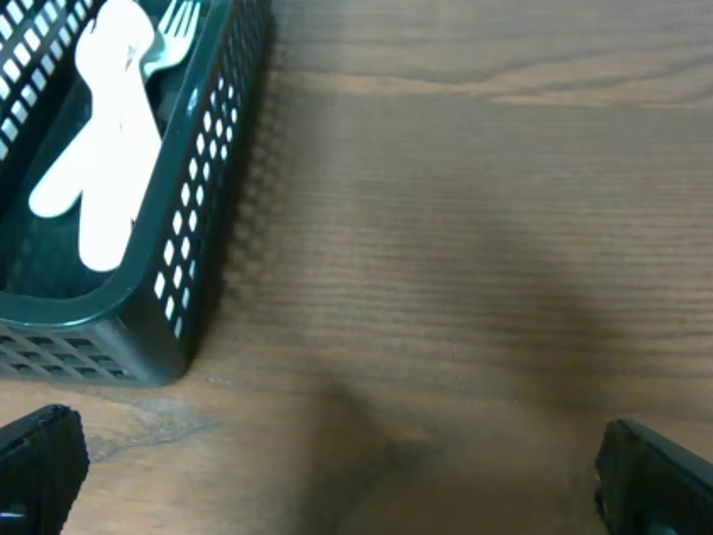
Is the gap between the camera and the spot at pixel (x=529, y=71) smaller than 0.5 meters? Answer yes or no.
Yes.
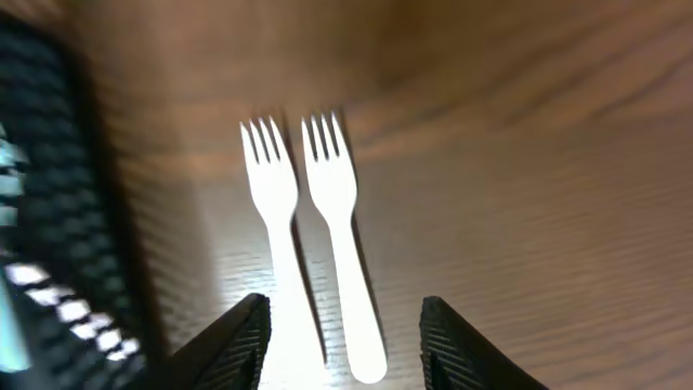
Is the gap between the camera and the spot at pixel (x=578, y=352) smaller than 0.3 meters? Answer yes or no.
Yes.
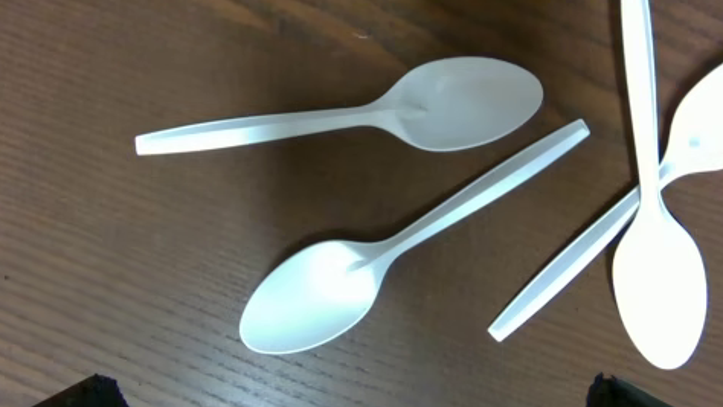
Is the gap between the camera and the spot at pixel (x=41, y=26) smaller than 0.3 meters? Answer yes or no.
Yes.
